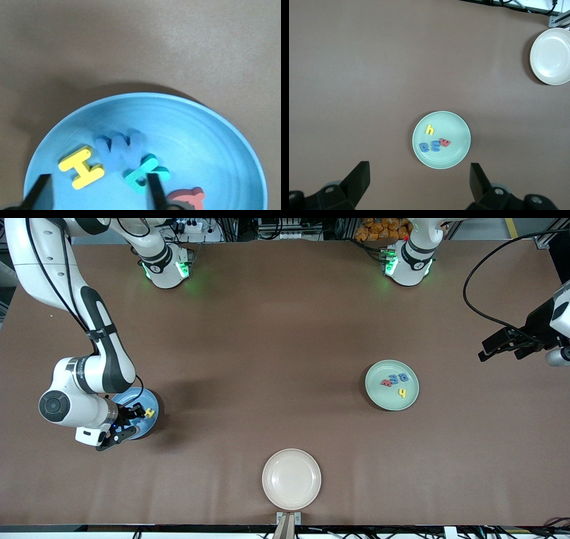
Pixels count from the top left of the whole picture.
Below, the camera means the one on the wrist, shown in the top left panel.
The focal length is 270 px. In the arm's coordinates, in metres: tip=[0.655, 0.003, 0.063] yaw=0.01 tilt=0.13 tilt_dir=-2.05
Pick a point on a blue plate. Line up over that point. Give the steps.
Blue plate: pixel (219, 148)
Going straight down, the gripper lands at: (107, 142)
Gap right in the image ~ 0.092 m
Gap up in the image ~ -0.004 m
Image right, in the arm's axes = (cos(yaw), sin(yaw)) = (cos(0.01), sin(0.01)) = (1.000, 0.010)
Image up, in the arm's axes = (-sin(yaw), cos(yaw)) = (-0.010, 1.000)
Move = gap right * image right + gap up * image up = 0.092 * (1.000, 0.010) + (-0.004) * (-0.010, 1.000) = (0.092, -0.003) m
Target = tip + move = (0.655, 0.003) + (0.092, -0.003) = (0.747, 0.000) m
Length of the move = sqrt(0.092**2 + (-0.003)**2) = 0.092 m
Already lined up (within 0.02 m)? 0.092 >= 0.02, so no
